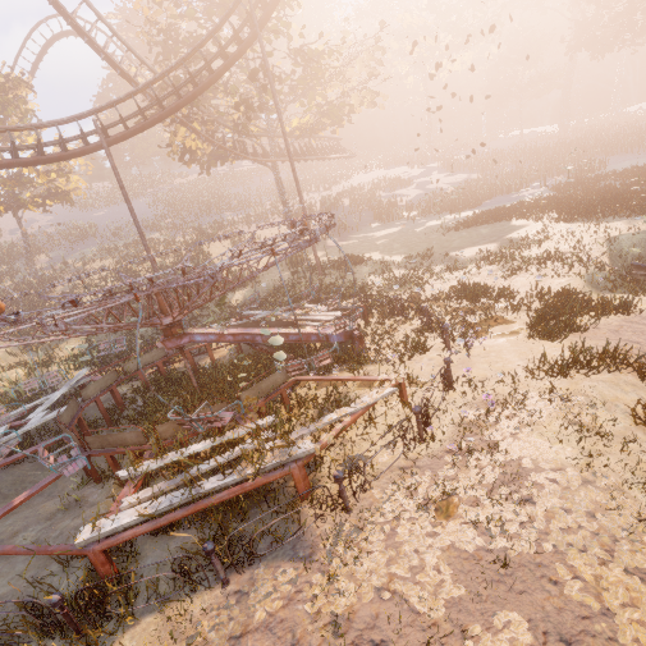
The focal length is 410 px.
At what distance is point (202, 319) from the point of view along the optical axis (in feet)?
71.6

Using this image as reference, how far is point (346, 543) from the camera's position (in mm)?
5370

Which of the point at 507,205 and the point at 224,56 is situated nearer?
the point at 224,56

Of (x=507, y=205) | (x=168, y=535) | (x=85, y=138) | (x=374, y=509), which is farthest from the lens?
(x=507, y=205)

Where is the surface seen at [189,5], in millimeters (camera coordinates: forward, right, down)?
(26822, -8074, -19161)

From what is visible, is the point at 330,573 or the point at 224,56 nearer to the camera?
the point at 330,573

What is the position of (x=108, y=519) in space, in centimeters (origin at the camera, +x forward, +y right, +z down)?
(619, -333, 308)

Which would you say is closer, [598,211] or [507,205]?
[598,211]

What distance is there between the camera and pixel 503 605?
164 inches

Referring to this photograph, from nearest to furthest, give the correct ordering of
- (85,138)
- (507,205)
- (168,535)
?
(168,535)
(85,138)
(507,205)

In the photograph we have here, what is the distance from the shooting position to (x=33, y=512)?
883cm

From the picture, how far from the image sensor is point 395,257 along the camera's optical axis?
22.1 meters

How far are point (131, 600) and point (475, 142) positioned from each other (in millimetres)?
68403

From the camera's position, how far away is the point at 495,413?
7454 millimetres

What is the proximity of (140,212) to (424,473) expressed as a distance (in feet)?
186

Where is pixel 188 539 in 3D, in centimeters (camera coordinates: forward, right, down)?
(650, -221, 357)

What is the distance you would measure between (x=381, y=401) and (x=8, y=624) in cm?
741

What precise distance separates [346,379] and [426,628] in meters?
5.36

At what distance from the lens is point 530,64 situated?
5639 centimetres

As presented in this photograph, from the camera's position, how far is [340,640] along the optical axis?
4.26 meters

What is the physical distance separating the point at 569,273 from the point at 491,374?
7.02 meters

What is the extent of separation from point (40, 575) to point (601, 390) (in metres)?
10.4

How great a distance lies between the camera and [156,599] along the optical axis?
535 cm
